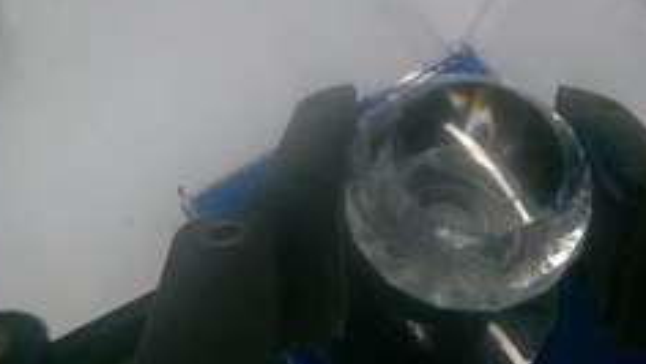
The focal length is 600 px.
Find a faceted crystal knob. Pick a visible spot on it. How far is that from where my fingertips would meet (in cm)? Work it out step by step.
Where the fingertips would meet: at (453, 157), depth ≈ 11.2 cm
Faceted crystal knob: at (450, 253), depth ≈ 8.1 cm
Forward = object depth − fingertip depth = 8.1 − 11.2 = -3.1 cm
Right of the fingertips ≈ -0.3 cm
Down from the fingertips ≈ 1.1 cm
Straight-line distance = √(forward² + right² + down²) = √((-3.1)² + (-0.3)² + 1.1²) = 3.3 cm
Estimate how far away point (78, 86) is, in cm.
17.2
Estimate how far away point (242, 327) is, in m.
0.058
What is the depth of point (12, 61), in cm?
17.4
